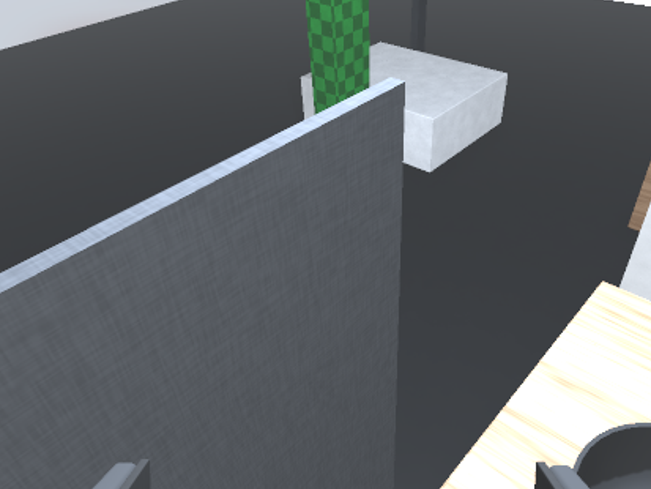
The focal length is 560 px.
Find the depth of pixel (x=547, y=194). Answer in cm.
214.9cm
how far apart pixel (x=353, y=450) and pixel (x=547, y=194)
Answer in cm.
160.8cm
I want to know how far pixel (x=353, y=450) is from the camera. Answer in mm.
870mm
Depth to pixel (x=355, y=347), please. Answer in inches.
29.1in
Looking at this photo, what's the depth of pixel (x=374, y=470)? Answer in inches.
38.4in
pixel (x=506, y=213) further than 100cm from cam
Yes
